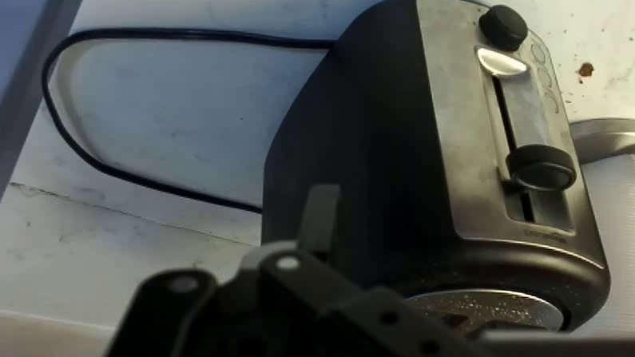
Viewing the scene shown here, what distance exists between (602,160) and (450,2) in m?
0.234

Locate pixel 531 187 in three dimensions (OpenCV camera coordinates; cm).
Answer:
(10.3, 0.4, 27.1)

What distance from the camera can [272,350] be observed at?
4.73 inches

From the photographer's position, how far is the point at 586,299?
0.280 m

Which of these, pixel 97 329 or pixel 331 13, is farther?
pixel 97 329

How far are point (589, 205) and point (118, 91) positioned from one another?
0.328 metres

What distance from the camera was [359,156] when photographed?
0.306 meters

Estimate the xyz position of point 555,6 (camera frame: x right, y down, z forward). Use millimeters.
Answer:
(155, -113, 364)

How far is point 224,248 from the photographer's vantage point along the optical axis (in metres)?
0.613

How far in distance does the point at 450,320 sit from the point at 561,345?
0.206 m

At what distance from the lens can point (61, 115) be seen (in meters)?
0.463

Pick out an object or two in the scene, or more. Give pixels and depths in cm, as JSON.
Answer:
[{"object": "round knob", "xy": [502, 28], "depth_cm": 31.9}]

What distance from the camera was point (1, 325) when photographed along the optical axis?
49.3 centimetres

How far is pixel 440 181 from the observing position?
265 millimetres

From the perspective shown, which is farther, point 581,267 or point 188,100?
point 188,100

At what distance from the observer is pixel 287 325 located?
0.376 feet

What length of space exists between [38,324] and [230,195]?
17.9cm

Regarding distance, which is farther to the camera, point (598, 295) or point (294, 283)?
point (598, 295)
